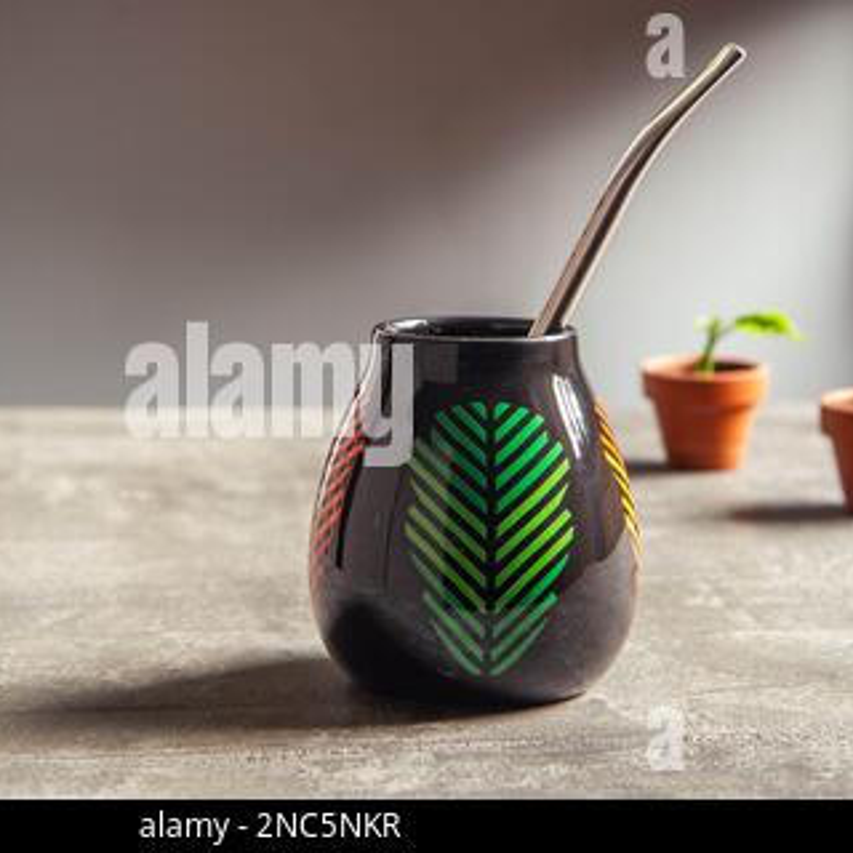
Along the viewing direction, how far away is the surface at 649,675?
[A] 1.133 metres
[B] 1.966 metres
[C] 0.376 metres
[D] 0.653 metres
D
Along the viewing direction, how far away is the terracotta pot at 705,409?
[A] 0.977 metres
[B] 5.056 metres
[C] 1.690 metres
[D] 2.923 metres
A
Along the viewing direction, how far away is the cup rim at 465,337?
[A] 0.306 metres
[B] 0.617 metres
B
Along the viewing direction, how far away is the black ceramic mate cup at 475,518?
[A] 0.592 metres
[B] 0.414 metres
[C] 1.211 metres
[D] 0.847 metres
A
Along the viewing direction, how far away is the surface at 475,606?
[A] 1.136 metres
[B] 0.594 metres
B
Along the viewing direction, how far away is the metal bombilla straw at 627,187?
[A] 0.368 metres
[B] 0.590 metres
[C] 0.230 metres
B
